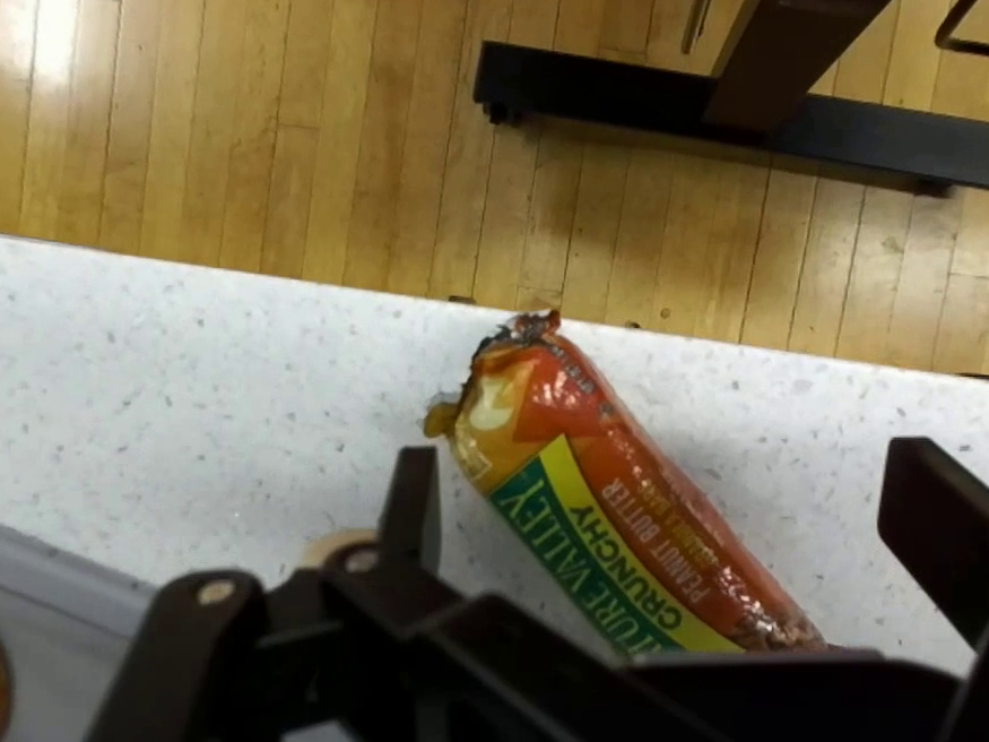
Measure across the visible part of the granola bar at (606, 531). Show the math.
True size ≈ 4.1 cm
Opposite edges: (551, 577), (681, 471)
Size in pixels = √((681 - 551)² + (577 - 471)²) = 168 px
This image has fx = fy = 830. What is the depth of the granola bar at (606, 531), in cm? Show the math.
Distance = focal length · true size / size in pixels = 830 · 4.1 / 168 = 20.3 cm
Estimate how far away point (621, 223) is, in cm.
100.2
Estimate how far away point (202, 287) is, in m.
0.232
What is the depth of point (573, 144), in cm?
100.4
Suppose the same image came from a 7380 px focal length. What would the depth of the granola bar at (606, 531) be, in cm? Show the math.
Distance = focal length · true size / size in pixels = 7380 · 4.1 / 168 = 180.1 cm
